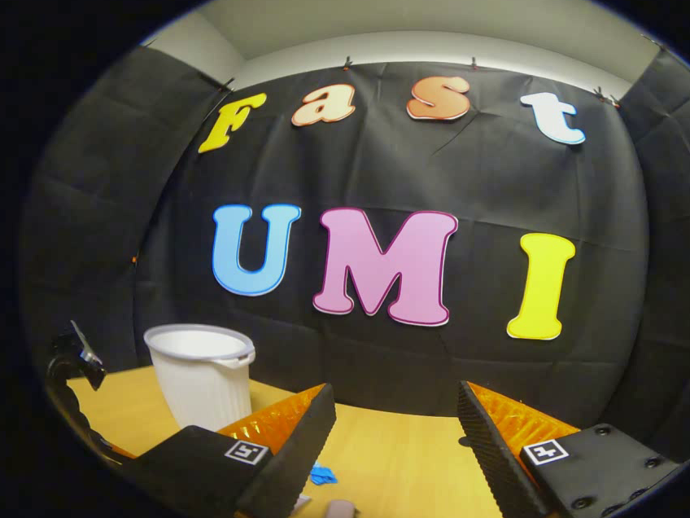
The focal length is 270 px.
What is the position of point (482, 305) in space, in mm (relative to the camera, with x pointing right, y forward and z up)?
(300, 497, -113)

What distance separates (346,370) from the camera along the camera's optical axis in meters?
0.588

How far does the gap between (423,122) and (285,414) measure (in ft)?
2.365

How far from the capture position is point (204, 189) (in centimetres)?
73.5

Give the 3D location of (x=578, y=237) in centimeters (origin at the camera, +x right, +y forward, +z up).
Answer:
(55.4, 43.2, 7.9)

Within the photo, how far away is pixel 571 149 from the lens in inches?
17.40

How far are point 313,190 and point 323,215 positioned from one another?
0.084m

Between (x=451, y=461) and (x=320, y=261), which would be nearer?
(x=451, y=461)

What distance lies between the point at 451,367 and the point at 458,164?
0.555m

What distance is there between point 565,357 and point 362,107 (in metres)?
0.956

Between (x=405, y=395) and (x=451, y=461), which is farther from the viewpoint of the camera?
(x=405, y=395)

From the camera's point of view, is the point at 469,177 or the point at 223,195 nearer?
the point at 469,177

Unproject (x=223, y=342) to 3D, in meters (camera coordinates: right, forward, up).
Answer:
(-0.275, 0.491, -0.192)

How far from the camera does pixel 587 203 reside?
0.424 meters

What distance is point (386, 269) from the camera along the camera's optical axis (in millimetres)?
558

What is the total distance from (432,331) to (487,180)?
16.65 inches

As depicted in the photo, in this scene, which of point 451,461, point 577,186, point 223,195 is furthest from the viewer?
point 223,195

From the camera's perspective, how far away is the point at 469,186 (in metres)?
0.524

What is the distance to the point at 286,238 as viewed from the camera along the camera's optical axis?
0.640 meters

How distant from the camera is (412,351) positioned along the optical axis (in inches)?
21.24

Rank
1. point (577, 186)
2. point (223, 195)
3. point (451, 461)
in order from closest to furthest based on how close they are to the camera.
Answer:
point (451, 461) → point (577, 186) → point (223, 195)

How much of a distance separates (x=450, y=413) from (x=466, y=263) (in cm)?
44.6

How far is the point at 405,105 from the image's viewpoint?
595 millimetres
